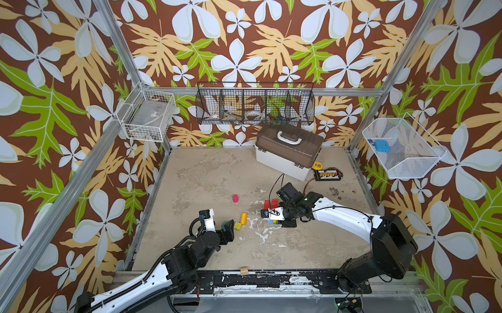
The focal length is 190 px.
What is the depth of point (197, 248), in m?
0.564
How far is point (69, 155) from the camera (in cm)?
57.5
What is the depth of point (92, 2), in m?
0.671
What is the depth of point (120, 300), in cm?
48.3
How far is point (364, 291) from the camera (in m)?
0.738
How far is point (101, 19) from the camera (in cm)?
71.3
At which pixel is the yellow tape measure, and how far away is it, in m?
(317, 166), 1.112 m
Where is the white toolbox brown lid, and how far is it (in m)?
(288, 148), 0.959 m
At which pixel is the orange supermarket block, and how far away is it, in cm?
(244, 216), 92.6 cm
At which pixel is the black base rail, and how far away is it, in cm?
(250, 281), 76.4 cm
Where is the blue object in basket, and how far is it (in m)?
(382, 145), 0.872 m
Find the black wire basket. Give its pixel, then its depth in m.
(221, 103), 0.990 m
